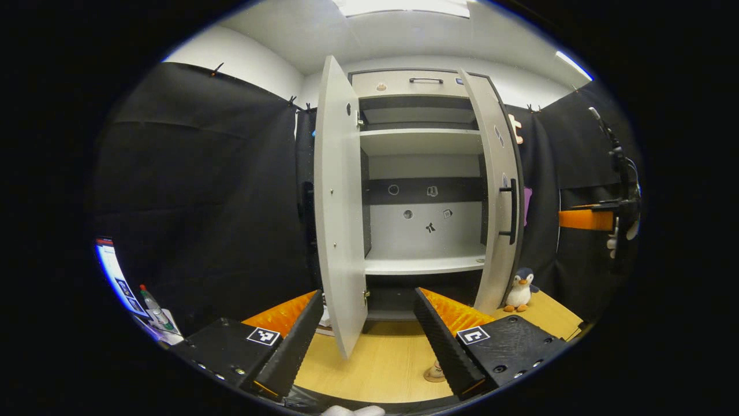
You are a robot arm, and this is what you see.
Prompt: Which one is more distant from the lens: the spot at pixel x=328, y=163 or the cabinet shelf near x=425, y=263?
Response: The cabinet shelf near x=425, y=263.

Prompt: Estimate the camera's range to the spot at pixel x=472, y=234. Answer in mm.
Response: ~698 mm.

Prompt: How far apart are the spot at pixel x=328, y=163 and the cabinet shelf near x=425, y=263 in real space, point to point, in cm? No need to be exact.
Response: ~43 cm.

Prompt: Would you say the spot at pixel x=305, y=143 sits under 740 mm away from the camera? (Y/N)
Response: N.

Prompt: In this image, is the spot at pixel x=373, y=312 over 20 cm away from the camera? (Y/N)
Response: Y.

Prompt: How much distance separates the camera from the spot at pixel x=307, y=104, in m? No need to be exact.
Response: ~1.08 m.

